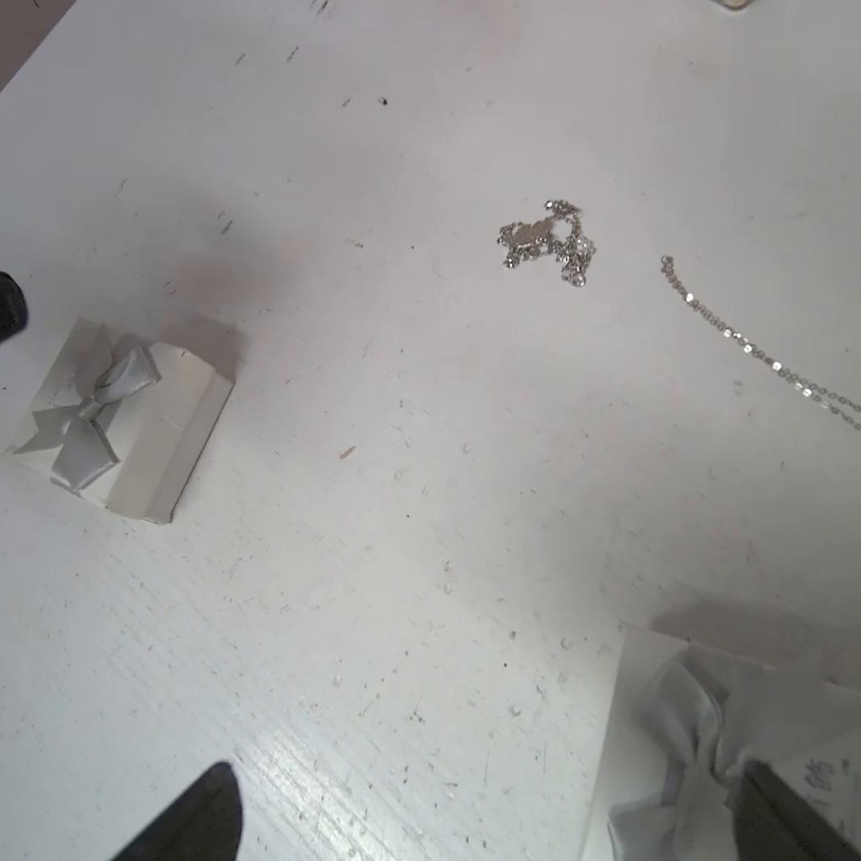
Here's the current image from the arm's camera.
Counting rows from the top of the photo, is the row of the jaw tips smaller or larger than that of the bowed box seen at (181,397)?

The row number is larger for the jaw tips.

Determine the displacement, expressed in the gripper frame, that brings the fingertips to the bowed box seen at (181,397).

Looks like 14.9 centimetres to the left, 0.1 centimetres up and 18.9 centimetres forward.

